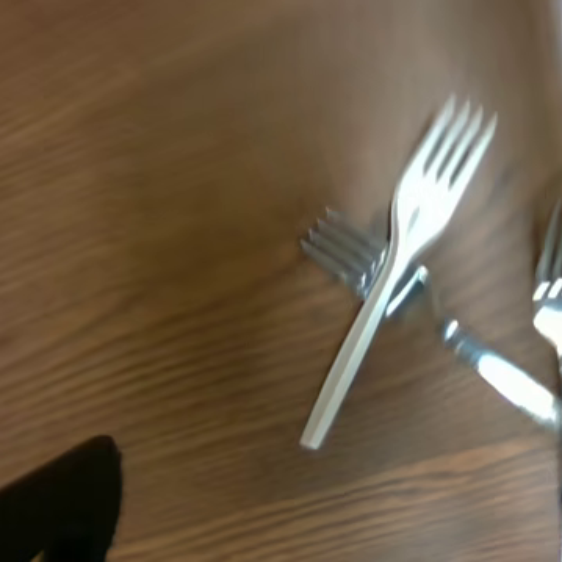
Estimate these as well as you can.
the fork located at (446, 157) sideways distance from gripper (mm) = right 44
the fork located at (446, 157) along-axis distance ahead of gripper (mm) = 153
